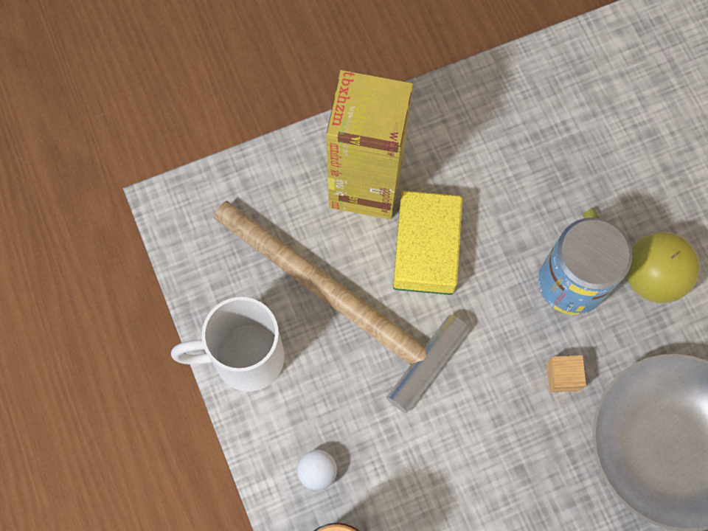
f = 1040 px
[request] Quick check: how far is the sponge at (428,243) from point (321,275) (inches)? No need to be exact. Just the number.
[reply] 5
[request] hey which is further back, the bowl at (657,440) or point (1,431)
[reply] point (1,431)
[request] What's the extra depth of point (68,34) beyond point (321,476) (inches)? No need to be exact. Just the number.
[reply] 40
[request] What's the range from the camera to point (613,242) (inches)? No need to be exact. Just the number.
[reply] 40
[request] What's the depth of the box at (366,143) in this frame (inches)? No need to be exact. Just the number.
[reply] 38
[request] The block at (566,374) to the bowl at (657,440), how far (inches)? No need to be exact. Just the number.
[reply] 5
